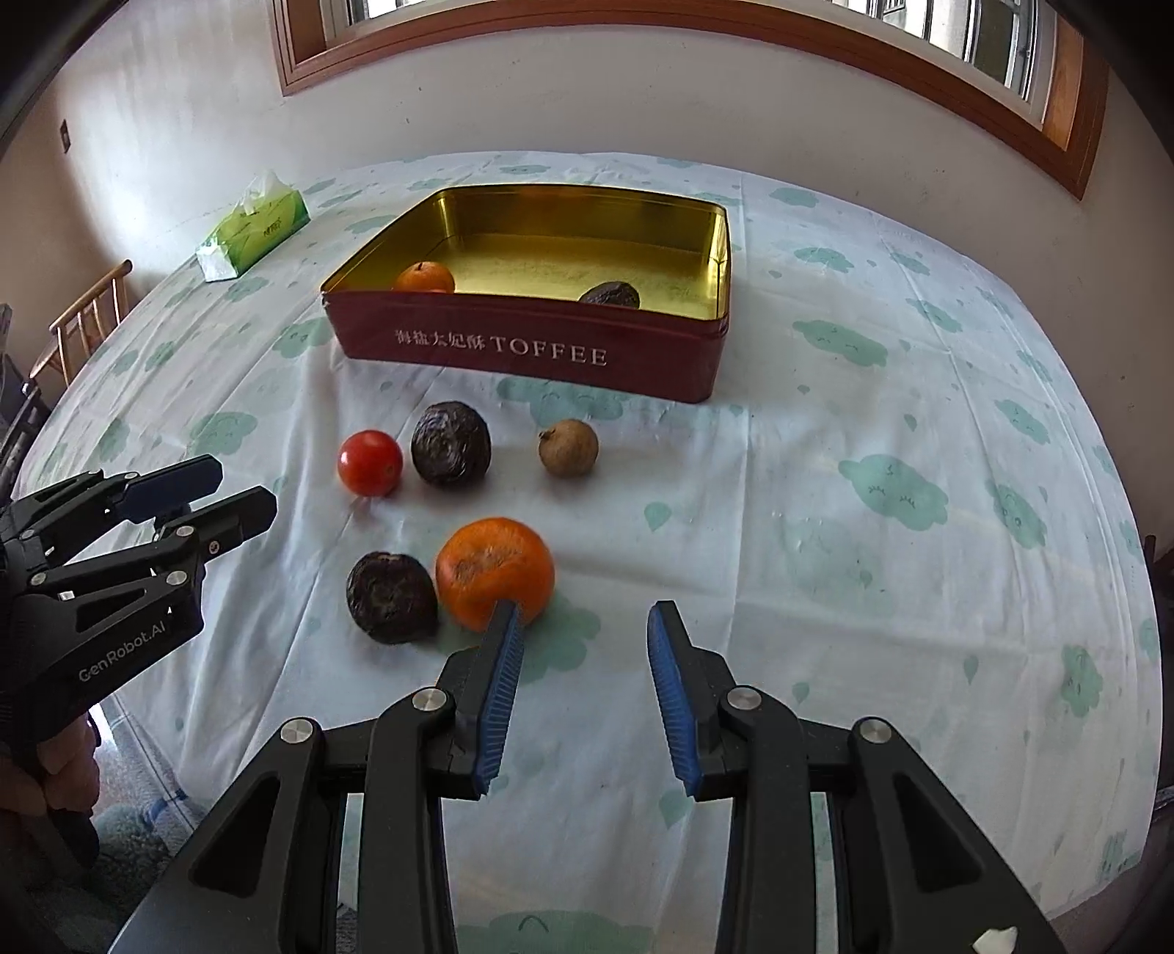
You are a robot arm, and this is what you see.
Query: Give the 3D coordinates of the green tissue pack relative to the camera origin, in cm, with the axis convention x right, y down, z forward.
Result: -38.8, -31.7, 35.2
